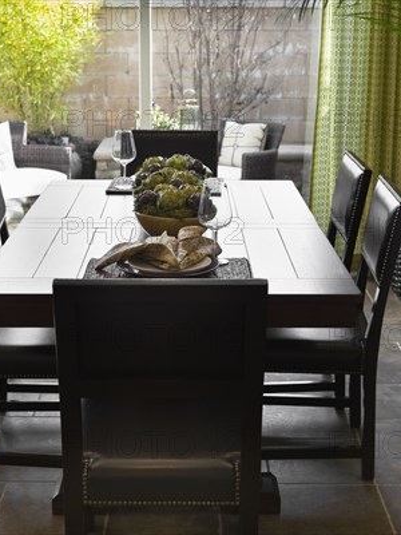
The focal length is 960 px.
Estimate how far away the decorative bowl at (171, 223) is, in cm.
276.0
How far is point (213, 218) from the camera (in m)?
2.59
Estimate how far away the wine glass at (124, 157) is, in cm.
340.6
